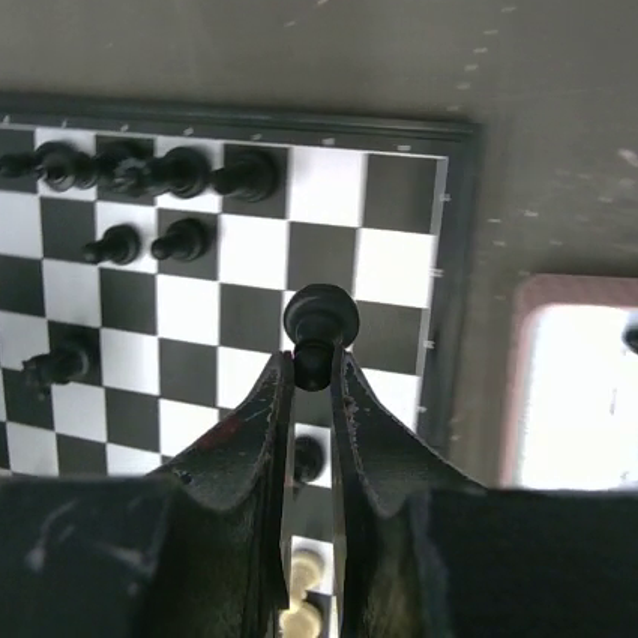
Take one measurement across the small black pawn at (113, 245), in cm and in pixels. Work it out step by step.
Physical size ≈ 2.8 cm
Endpoints: (86, 245), (140, 245)
Size in the image = 140 - 86 = 54 px
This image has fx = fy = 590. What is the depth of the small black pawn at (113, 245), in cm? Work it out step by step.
Depth = focal length * physical size / size in the image = 590 * 2.8 / 54 = 30.6 cm
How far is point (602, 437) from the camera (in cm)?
29.6
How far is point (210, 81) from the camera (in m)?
0.30
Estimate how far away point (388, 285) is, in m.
0.28
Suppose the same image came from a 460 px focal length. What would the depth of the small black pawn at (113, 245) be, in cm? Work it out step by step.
Depth = focal length * physical size / size in the image = 460 * 2.8 / 54 = 23.9 cm
